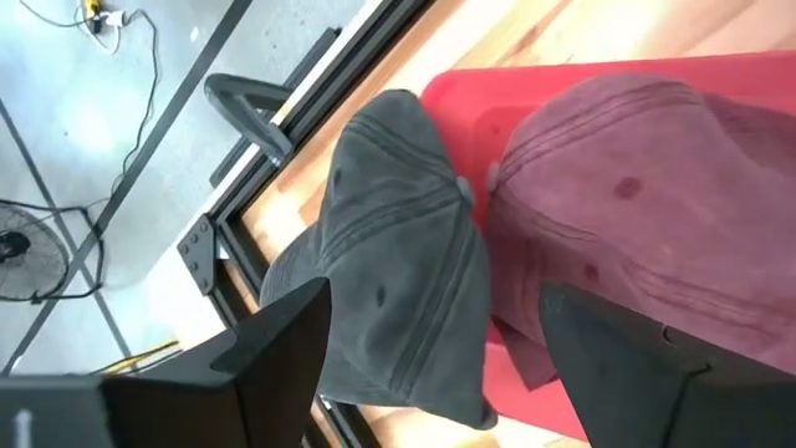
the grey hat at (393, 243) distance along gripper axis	81 millimetres
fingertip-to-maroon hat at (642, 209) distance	111 millimetres
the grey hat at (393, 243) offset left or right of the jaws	Left 14 millimetres
